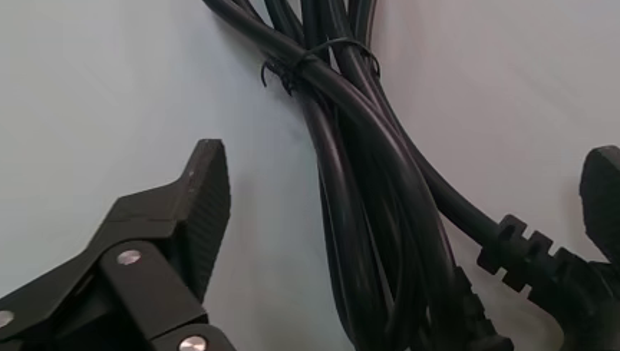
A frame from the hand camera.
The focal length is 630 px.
Query: distance camera the surface at (474,52)
Result: about 17.6 centimetres
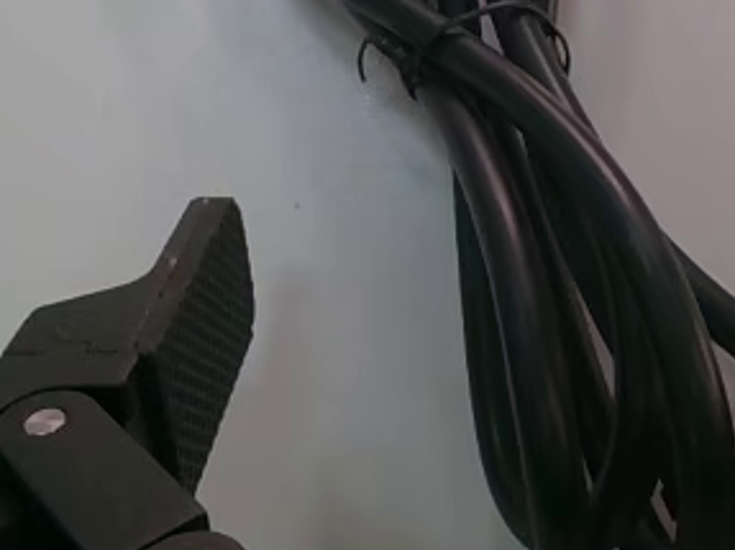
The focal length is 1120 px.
Query: distance camera the surface at (280,8)
Result: about 20.8 centimetres
